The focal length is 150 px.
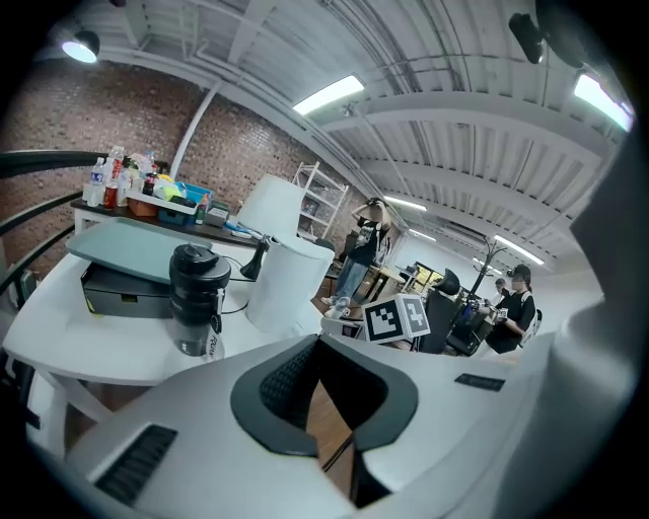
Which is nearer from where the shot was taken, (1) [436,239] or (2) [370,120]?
(2) [370,120]

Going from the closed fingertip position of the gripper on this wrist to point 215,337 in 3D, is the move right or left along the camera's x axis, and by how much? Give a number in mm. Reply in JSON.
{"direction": "left", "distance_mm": 162}

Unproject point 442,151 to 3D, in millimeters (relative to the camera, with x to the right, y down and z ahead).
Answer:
(2015, -1714, 1837)

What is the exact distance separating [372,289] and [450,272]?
2.187 metres

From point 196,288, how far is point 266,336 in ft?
0.764

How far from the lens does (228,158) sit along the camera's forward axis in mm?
2126

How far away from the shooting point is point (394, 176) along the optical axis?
3.421 m

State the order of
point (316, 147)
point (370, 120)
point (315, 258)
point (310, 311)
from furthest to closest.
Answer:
point (316, 147) > point (370, 120) > point (310, 311) > point (315, 258)

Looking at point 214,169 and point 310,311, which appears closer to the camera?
point 310,311

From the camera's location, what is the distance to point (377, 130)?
2.221 m

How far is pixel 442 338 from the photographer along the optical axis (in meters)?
0.894

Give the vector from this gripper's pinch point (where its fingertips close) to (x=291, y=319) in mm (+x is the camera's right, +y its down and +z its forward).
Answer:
(-82, 111, 254)

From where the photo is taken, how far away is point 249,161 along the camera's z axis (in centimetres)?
236.9

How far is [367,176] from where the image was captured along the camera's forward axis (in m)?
3.656

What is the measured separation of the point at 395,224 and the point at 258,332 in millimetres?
5139

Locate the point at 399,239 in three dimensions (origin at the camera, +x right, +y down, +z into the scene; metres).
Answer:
(2.609, -0.506, 4.759)

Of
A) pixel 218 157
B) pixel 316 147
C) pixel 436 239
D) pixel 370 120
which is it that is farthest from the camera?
pixel 436 239

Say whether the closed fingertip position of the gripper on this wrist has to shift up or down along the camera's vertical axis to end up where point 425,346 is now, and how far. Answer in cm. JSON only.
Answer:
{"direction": "down", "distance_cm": 53.9}

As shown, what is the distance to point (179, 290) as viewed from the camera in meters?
0.152

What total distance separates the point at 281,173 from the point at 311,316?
3074mm

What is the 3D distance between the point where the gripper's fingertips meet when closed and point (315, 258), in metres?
0.217

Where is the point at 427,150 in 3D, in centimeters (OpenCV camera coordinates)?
(186.4, -182.9, 204.1)

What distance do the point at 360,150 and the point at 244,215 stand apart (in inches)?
151.15

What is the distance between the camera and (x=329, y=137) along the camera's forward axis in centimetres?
249.2

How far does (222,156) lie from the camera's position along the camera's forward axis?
204.7cm

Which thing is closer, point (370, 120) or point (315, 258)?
point (315, 258)

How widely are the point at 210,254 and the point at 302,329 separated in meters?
0.327
